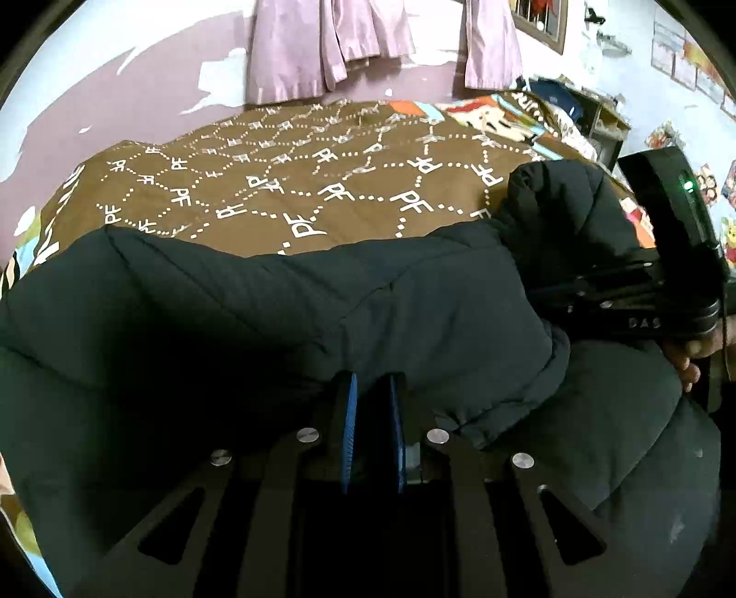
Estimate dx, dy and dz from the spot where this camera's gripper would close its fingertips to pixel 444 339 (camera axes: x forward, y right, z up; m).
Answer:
(-0.009, 0.034, 0.022)

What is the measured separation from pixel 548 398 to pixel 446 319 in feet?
0.232

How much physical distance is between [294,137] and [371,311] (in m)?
0.454

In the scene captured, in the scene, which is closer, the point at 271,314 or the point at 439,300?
the point at 271,314

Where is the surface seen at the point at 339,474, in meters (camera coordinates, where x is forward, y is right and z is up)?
(0.060, -0.007, -0.040)

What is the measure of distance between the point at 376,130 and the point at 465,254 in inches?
13.01

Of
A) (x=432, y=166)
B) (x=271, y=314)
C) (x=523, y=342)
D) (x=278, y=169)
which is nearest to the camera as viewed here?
(x=271, y=314)

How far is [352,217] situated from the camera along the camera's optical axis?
225 millimetres

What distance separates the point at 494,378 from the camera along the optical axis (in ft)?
0.376

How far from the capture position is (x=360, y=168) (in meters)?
0.298

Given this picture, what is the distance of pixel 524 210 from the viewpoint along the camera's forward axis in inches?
7.66

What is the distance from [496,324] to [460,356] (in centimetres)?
2.7

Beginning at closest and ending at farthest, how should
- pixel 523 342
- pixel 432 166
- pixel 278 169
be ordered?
pixel 523 342 → pixel 432 166 → pixel 278 169

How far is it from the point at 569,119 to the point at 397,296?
1.236m

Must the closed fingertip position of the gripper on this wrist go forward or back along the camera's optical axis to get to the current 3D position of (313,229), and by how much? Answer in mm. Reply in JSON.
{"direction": "forward", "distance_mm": 73}

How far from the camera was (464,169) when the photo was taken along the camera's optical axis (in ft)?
0.857

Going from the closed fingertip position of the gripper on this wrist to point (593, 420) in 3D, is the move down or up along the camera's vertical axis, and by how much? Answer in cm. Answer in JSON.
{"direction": "down", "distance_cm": 1.9}

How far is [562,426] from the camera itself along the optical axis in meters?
0.102

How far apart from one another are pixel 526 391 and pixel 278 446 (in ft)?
0.360

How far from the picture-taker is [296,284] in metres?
0.115

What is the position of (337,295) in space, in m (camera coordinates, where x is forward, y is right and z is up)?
(0.119, -0.013, 0.006)

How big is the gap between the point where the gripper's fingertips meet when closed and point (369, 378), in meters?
0.020

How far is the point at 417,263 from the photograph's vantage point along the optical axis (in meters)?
0.139

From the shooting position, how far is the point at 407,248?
0.490 feet

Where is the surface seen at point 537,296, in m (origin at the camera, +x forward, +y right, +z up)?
(0.167, 0.114, 0.009)

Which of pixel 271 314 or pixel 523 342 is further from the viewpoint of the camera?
pixel 523 342

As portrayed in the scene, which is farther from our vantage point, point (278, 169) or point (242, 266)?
point (278, 169)
